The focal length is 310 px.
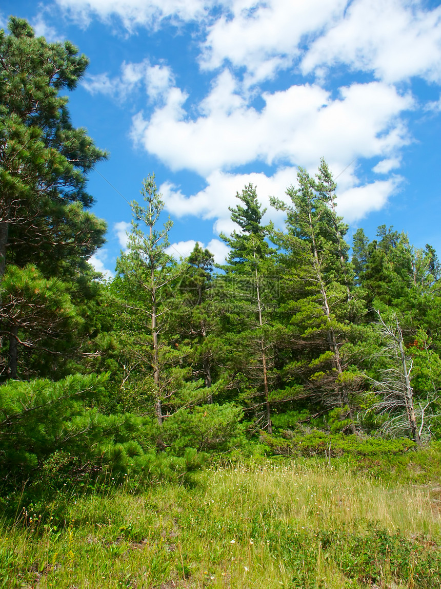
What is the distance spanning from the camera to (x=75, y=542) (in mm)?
3375

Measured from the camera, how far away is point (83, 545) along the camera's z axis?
3283 mm

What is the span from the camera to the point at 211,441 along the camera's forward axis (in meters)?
8.31

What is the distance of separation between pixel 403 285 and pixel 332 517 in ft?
57.8

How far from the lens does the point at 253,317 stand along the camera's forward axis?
18.0 meters

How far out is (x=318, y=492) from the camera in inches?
232

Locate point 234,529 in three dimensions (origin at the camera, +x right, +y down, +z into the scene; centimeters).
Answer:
(18, 308, 410)

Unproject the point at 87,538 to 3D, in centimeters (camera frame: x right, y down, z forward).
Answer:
(-152, 278, 355)

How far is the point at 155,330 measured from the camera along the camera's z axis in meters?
10.8

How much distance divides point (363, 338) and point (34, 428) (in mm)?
14634

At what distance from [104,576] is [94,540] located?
0.83 metres

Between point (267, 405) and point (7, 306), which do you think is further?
point (267, 405)

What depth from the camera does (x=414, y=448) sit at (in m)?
10.2

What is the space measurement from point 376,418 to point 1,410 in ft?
43.2

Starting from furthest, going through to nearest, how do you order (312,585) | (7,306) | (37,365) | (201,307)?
(201,307) → (37,365) → (7,306) → (312,585)

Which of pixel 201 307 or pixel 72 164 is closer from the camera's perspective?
pixel 72 164

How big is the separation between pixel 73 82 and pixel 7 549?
11.2 meters

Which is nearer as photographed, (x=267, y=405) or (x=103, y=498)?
(x=103, y=498)

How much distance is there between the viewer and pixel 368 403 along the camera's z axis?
13.3 meters

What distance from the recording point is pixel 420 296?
56.9 feet

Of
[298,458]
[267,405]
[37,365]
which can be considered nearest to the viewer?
[37,365]

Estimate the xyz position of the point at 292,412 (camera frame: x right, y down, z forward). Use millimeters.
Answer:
(3651, 5977, 15820)

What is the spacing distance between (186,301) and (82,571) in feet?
55.3
